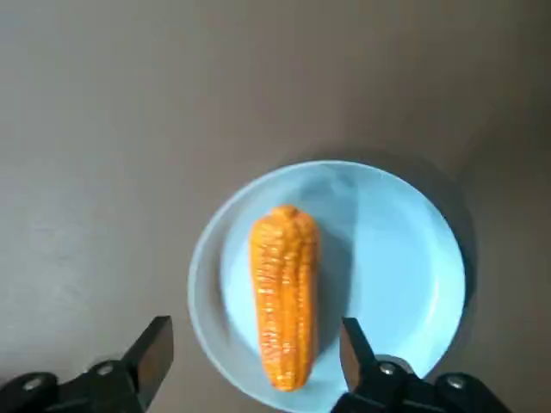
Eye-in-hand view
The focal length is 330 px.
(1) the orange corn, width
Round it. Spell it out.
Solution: Four centimetres.
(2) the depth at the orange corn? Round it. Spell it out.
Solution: Nineteen centimetres.
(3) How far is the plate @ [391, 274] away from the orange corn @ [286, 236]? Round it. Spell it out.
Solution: Nine centimetres.
